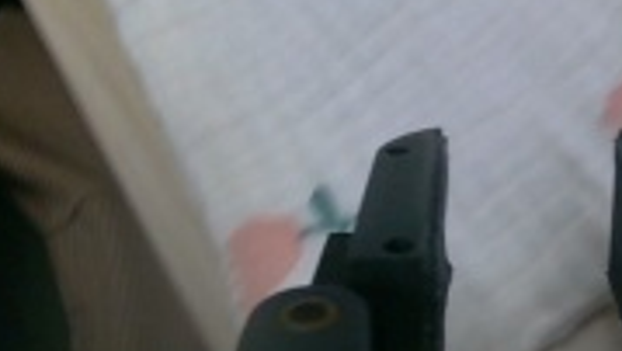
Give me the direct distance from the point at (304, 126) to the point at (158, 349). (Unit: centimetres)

9.3

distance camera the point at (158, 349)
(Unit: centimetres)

21.6

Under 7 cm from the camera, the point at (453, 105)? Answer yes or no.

no

